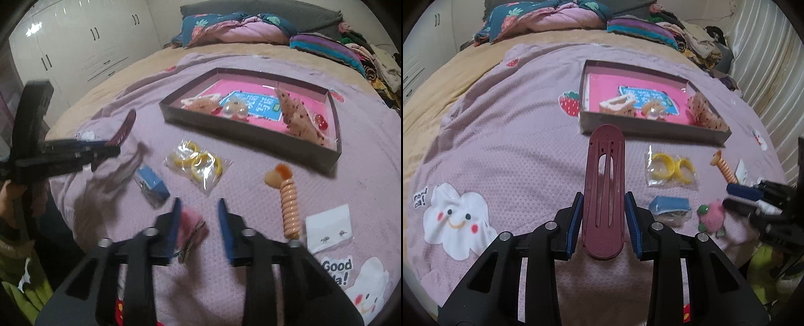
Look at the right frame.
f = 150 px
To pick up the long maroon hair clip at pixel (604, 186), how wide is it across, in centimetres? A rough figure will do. 3
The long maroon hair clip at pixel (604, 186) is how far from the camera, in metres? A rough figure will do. 0.12
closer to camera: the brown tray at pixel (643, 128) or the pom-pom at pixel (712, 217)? pom-pom
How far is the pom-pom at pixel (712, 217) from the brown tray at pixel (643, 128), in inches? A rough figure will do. 6
